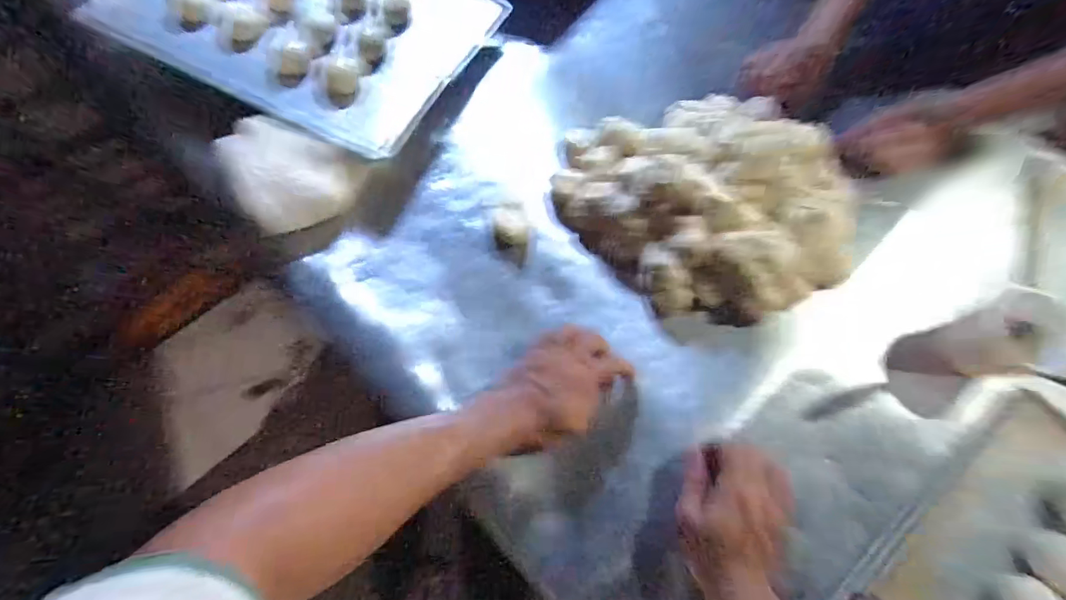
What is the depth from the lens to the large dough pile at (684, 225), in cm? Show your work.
Opposite edges: (551, 202), (857, 202)
Actual span parallel to the image plane: about 37.5 cm
Apparent span = 857 - 551 = 306 px
Focal length: about 450 px
Distance from the camera = focal length * actual span / apparent span = 450 * 37.5 / 306 = 55.1 cm
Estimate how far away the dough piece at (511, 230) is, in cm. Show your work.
Opposite edges: (511, 204), (511, 250)
Actual span parallel to the image plane: about 5.8 cm
Apparent span = 250 - 204 = 46 px
Distance from the camera = focal length * actual span / apparent span = 450 * 5.8 / 46 = 56.7 cm
